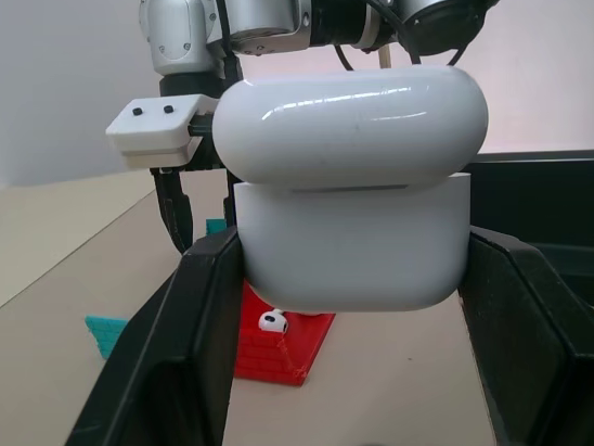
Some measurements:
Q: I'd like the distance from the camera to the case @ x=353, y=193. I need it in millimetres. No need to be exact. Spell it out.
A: Eighty-five millimetres.
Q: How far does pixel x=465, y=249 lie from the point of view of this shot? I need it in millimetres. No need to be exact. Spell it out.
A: Eighty-seven millimetres.
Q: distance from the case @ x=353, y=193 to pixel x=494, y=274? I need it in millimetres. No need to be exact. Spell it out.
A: Thirty millimetres.
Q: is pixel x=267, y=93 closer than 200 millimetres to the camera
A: Yes.
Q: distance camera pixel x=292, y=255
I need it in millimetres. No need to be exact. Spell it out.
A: Eighty-nine millimetres.
